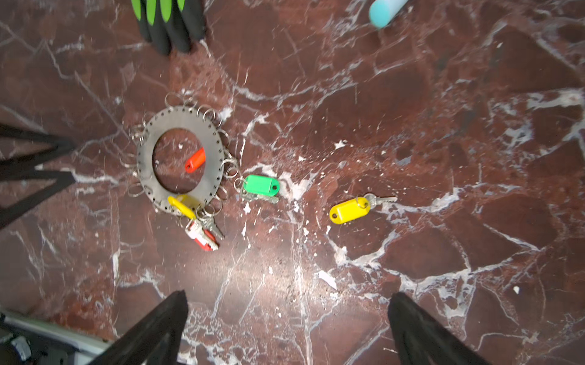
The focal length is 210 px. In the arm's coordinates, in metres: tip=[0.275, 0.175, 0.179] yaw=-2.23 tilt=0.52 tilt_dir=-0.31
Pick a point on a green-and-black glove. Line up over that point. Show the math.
Green-and-black glove: pixel (169, 19)
Where the gripper would land: (308, 228)
Error right in the picture ~ -0.173 m
Error up in the picture ~ 0.251 m
Picture right, in the arm's axes = (cos(yaw), sin(yaw)) = (cos(-2.23), sin(-2.23)) = (-0.612, -0.790)
Picture up, in the arm's axes = (-sin(yaw), cos(yaw)) = (0.790, -0.612)
Move = error right * picture right + error up * picture up = -0.173 * (-0.612, -0.790) + 0.251 * (0.790, -0.612) = (0.304, -0.017) m
Target = tip + move = (0.275, 0.175) + (0.304, -0.017) = (0.579, 0.158) m
Distance to move = sqrt(0.304**2 + (-0.017)**2) = 0.304 m
Lined up before moving (within 0.02 m)? 0.304 >= 0.02, so no
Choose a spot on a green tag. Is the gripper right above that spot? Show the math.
Green tag: pixel (263, 185)
Where the gripper would land: (308, 228)
Error right in the picture ~ -0.058 m
Error up in the picture ~ 0.052 m
Picture right, in the arm's axes = (cos(yaw), sin(yaw)) = (cos(-2.23), sin(-2.23)) = (-0.612, -0.790)
Picture up, in the arm's axes = (-sin(yaw), cos(yaw)) = (0.790, -0.612)
Move = error right * picture right + error up * picture up = -0.058 * (-0.612, -0.790) + 0.052 * (0.790, -0.612) = (0.077, 0.014) m
Target = tip + move = (0.275, 0.175) + (0.077, 0.014) = (0.352, 0.189) m
Distance to move = sqrt(0.077**2 + 0.014**2) = 0.078 m
Lined up (within 0.02 m)? 0.078 >= 0.02, so no
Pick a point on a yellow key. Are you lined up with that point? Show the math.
Yellow key: pixel (352, 209)
Where the gripper would land: (308, 228)
Error right in the picture ~ 0.053 m
Error up in the picture ~ 0.023 m
Picture right, in the arm's axes = (cos(yaw), sin(yaw)) = (cos(-2.23), sin(-2.23)) = (-0.612, -0.790)
Picture up, in the arm's axes = (-sin(yaw), cos(yaw)) = (0.790, -0.612)
Move = error right * picture right + error up * picture up = 0.053 * (-0.612, -0.790) + 0.023 * (0.790, -0.612) = (-0.014, -0.056) m
Target = tip + move = (0.275, 0.175) + (-0.014, -0.056) = (0.261, 0.119) m
Distance to move = sqrt((-0.014)**2 + (-0.056)**2) = 0.058 m
Lined up (within 0.02 m)? 0.058 >= 0.02, so no
